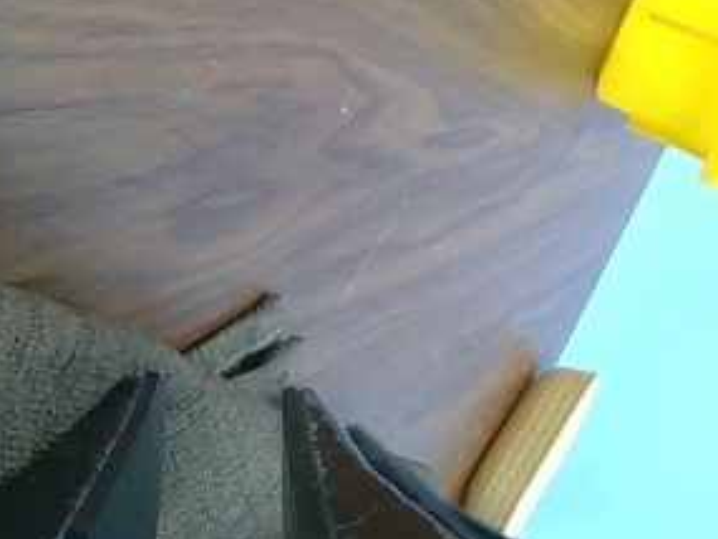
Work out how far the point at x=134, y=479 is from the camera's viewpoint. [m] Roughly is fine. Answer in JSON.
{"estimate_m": 0.12}
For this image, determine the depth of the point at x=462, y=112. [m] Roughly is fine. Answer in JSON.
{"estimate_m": 0.27}
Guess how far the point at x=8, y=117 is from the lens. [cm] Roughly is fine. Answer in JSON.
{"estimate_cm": 12}
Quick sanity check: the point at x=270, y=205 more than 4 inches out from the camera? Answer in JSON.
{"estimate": true}
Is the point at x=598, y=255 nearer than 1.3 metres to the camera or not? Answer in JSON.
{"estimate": true}
